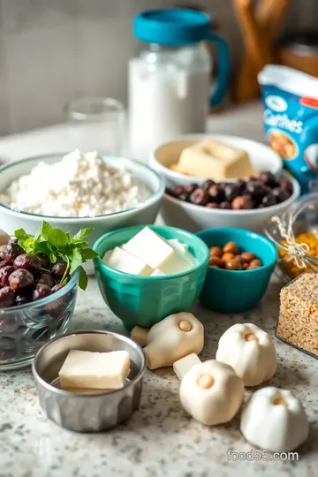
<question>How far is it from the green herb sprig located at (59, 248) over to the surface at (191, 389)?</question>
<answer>Roughly 0.189 metres.</answer>
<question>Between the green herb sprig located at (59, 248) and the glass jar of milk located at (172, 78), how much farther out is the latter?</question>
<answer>Approximately 0.360 metres.</answer>
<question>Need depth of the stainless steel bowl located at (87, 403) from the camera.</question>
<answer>Depth: 0.882 metres.</answer>
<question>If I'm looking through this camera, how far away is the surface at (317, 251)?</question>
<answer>About 1.110 metres.</answer>
